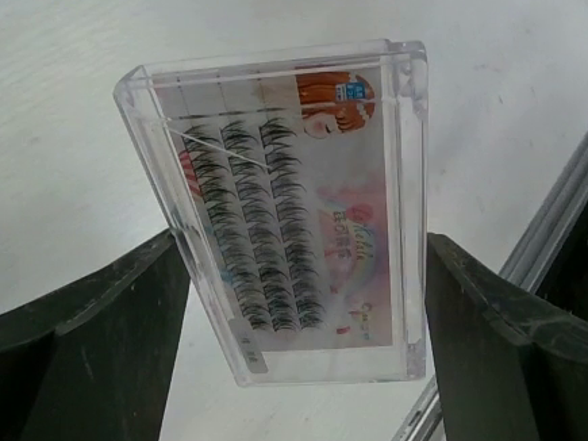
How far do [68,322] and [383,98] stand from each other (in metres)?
0.069

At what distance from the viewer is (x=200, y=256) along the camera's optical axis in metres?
0.137

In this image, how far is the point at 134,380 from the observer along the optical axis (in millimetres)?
110

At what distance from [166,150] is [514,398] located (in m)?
0.083

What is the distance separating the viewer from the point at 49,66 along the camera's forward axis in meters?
0.256

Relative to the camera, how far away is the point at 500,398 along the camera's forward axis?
8.2 cm

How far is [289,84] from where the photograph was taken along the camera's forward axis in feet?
0.358

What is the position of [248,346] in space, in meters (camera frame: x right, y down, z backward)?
(-0.013, 0.036, -0.158)

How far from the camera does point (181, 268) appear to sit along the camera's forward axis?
0.463ft

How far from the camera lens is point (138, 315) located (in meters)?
0.110

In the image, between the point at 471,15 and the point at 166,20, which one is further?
the point at 471,15

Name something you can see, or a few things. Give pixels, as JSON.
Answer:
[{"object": "clear lash case", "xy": [295, 221]}]

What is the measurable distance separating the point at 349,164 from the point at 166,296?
0.053 metres

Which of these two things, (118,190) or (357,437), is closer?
(118,190)

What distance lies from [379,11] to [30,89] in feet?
0.772

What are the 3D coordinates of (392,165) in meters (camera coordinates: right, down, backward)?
(0.021, -0.012, -0.113)

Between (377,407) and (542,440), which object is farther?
(377,407)

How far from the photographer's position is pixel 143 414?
11.5 cm
